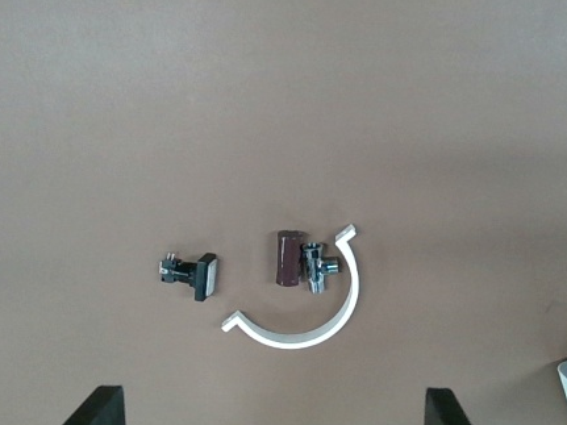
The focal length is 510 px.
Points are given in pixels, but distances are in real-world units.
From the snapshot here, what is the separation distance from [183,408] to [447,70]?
1.728 ft

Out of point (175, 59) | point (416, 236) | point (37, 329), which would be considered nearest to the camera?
point (175, 59)

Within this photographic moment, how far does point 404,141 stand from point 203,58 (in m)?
0.240

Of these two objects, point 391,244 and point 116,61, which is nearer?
point 116,61

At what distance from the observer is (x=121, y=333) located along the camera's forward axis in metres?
0.640

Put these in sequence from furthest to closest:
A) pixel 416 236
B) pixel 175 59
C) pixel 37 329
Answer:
pixel 37 329, pixel 416 236, pixel 175 59

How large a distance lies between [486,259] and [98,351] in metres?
0.494

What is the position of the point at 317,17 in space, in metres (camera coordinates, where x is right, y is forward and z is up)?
(0.037, 0.547, 0.208)

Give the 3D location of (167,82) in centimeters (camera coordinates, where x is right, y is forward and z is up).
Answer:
(-12.6, 56.8, 14.3)

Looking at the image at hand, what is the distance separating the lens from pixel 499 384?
641 millimetres

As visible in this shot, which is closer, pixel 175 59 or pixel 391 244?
pixel 175 59

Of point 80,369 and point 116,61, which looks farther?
point 80,369

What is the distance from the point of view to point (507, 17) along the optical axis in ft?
1.770

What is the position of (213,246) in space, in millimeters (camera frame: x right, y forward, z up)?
(-82, 609, -41)

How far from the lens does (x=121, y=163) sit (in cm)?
59.0

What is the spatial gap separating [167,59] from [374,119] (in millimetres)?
235

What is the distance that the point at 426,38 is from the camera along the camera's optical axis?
0.548 meters

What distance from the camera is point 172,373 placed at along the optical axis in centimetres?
65.0

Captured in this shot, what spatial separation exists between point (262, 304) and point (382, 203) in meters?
0.190

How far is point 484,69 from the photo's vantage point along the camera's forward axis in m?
0.553

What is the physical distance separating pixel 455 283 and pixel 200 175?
33.1cm

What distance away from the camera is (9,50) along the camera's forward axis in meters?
0.566

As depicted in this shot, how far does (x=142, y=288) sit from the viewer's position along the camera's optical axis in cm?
62.5
